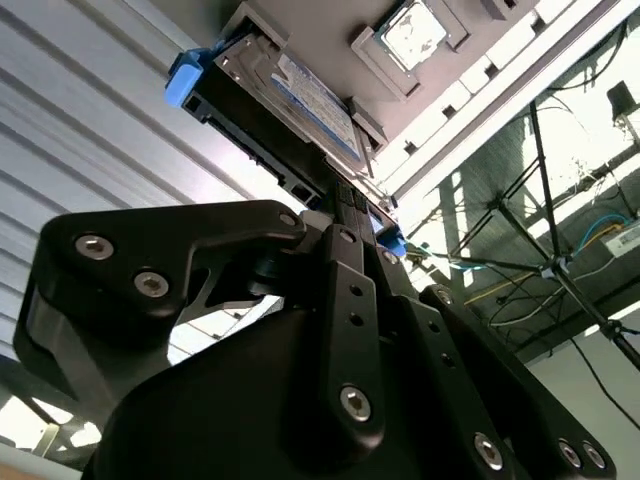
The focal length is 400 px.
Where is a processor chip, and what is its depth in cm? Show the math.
Position in the image: (414, 32)
Edge pixels: (390, 52), (434, 17)
Apparent size = √((434 − 390)² + (52 − 17)²) = 56 px
Physical size ≈ 3.5 cm
Depth = focal length × physical size ÷ apparent size = 400 × 3.5 ÷ 56 = 25.0 cm
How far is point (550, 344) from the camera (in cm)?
152.7
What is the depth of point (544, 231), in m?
1.348
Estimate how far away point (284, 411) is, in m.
0.066
